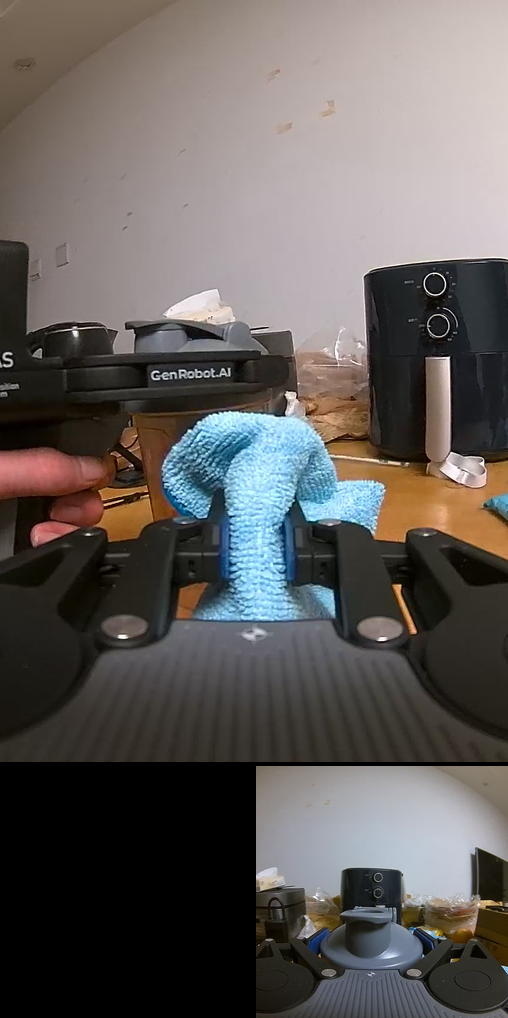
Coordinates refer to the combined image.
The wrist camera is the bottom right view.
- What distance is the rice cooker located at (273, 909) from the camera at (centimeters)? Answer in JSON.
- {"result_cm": 34.9}
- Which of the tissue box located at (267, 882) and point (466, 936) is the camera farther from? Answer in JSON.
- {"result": "point (466, 936)"}
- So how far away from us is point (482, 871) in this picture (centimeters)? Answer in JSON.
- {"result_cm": 122.3}
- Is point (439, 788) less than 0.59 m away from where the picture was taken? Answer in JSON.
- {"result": false}
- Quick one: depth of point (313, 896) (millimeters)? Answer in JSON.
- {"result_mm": 718}
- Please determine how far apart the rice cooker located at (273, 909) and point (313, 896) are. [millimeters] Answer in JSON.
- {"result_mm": 373}
